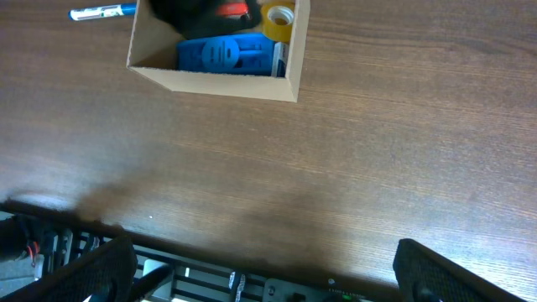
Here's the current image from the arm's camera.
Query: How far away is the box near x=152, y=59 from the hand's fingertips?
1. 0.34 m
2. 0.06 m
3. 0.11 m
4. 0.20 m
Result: 1
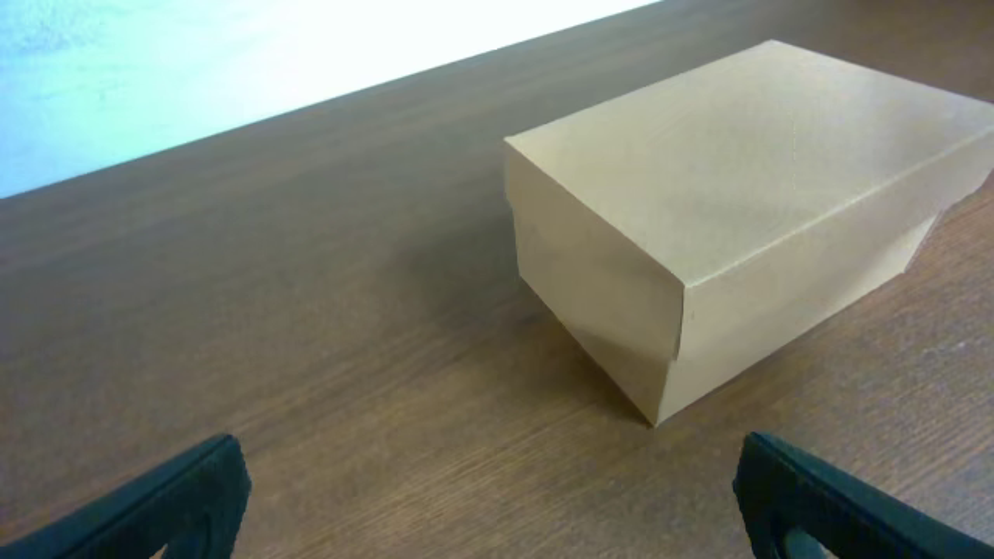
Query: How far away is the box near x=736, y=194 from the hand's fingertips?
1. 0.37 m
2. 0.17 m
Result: 2
